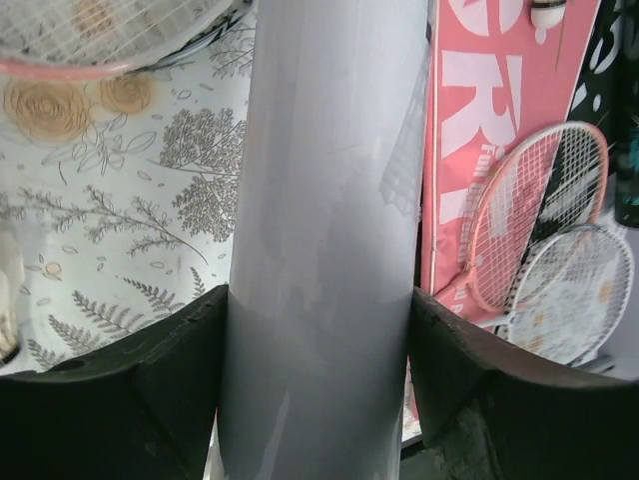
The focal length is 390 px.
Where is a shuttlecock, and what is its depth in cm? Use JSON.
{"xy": [542, 17], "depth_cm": 34.1}
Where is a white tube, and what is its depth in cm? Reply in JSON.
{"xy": [322, 267], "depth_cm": 10.6}
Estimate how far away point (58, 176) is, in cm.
22.1
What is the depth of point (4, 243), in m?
0.216
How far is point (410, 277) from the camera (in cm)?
12.6
